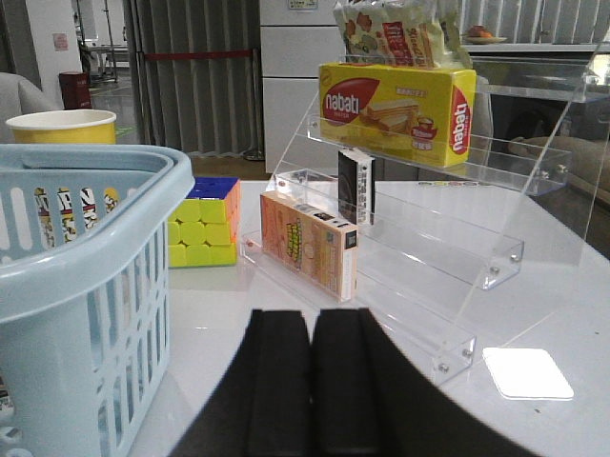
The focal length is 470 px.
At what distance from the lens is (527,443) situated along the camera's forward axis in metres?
0.33

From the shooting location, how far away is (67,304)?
0.21 m

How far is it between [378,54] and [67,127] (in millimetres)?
361

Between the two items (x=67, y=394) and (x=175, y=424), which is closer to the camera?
(x=67, y=394)

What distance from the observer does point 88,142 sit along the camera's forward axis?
54.1 cm

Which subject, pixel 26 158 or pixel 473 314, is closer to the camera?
pixel 26 158

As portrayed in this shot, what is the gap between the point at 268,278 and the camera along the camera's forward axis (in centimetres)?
55.6

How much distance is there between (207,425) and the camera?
0.07 m

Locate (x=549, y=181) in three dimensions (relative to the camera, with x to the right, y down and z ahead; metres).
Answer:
(0.209, -0.031, 0.400)

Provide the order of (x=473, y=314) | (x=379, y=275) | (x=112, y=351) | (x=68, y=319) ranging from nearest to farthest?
(x=68, y=319) → (x=112, y=351) → (x=473, y=314) → (x=379, y=275)

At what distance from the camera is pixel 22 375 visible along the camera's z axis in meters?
0.21

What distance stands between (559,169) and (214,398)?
406 millimetres

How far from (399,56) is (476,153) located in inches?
5.53

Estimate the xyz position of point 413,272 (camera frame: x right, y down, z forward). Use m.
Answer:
(0.135, 0.067, 0.569)

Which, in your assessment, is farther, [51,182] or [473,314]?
[473,314]

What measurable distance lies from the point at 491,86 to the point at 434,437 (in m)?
0.47

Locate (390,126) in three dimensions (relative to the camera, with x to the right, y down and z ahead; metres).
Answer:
(0.094, -0.097, 0.501)

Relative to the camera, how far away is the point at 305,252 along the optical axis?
0.53 meters

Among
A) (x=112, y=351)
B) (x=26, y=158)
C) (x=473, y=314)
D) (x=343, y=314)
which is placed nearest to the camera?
(x=343, y=314)

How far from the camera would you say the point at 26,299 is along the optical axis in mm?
184

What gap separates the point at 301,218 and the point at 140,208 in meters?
0.28

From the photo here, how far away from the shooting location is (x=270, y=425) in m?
0.08

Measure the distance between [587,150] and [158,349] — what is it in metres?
0.40
